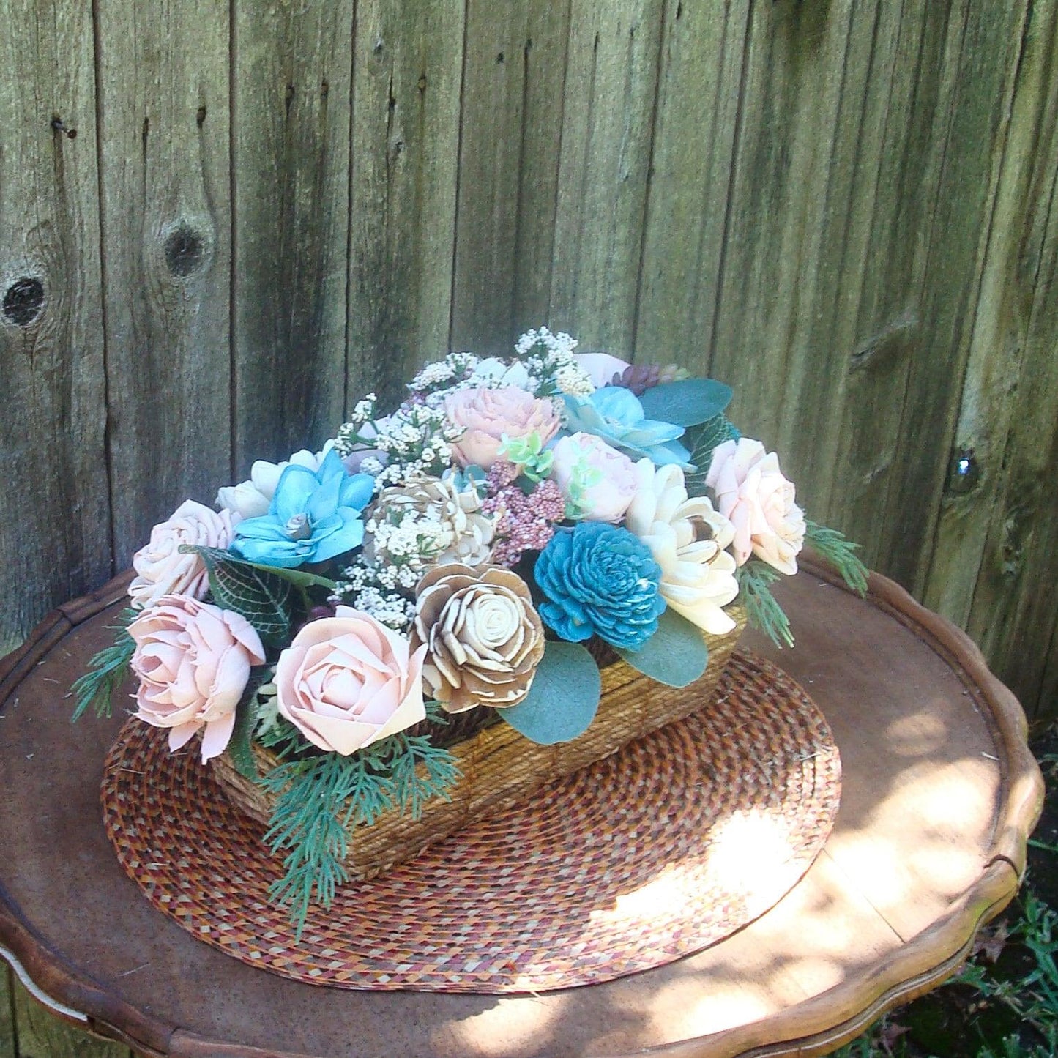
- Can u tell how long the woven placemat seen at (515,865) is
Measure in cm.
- approx. 32.7 cm
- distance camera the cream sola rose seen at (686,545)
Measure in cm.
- approx. 90.2 cm
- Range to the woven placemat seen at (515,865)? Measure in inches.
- approx. 35.0 in
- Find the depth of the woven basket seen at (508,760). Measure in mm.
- approx. 897 mm
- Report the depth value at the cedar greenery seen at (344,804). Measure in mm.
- approx. 824 mm
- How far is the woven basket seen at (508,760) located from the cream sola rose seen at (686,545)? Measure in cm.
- approx. 13.5 cm
